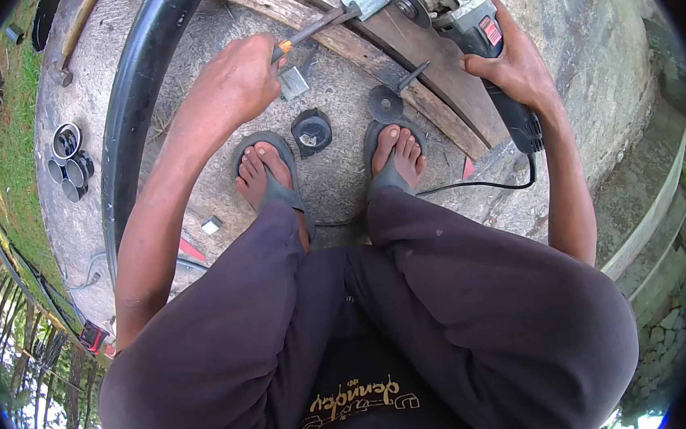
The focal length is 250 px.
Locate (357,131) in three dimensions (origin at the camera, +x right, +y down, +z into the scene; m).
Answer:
(0.023, -0.132, 0.384)

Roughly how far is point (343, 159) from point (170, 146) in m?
0.291

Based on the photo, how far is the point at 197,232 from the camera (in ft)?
1.551

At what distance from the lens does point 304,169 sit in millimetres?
417

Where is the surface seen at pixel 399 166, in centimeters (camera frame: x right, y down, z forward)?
(9.0, -7.5, 38.3)

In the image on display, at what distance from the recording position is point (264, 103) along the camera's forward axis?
7.80 inches

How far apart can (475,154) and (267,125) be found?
13.37 inches

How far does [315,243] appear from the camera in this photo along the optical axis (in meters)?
0.517

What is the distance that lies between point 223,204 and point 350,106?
293 millimetres

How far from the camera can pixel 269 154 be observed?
36.1 cm

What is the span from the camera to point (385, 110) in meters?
0.344

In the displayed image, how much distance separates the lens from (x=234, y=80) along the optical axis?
0.538 ft

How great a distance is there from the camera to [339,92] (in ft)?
1.122

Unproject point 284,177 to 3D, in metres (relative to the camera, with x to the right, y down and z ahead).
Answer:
(-0.091, -0.057, 0.375)

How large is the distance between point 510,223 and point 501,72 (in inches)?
19.34

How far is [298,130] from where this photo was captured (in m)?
0.335

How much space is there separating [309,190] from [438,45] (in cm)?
31.9

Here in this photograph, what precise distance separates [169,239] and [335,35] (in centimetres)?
28.8
